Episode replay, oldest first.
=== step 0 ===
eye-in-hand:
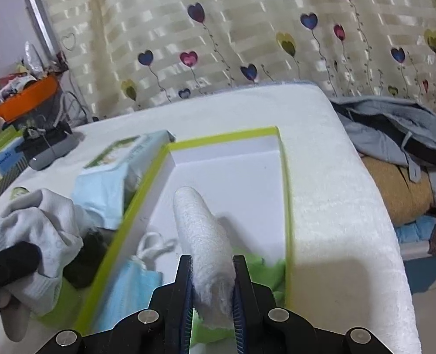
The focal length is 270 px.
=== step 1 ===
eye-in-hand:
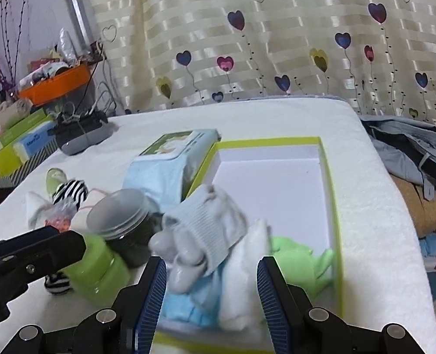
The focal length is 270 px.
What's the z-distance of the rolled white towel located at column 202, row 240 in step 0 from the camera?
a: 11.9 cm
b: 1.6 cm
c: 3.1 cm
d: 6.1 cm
a
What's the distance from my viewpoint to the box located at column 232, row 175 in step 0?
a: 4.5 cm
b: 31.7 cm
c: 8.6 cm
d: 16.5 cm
b
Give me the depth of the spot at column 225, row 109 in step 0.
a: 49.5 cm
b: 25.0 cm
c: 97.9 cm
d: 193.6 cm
a
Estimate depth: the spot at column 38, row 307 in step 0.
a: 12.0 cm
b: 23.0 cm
a
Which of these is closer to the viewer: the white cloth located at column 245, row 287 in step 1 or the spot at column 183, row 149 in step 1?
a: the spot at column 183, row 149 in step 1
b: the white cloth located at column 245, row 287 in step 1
b
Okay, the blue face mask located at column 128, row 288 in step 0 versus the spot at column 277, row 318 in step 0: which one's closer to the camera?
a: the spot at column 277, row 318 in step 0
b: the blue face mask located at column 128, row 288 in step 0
a
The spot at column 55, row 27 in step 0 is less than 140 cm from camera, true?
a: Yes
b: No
a
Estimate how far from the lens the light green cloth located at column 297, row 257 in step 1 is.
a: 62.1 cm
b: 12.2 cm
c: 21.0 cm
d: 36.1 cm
c
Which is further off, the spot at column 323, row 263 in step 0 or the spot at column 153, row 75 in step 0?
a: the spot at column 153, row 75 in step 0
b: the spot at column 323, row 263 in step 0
a
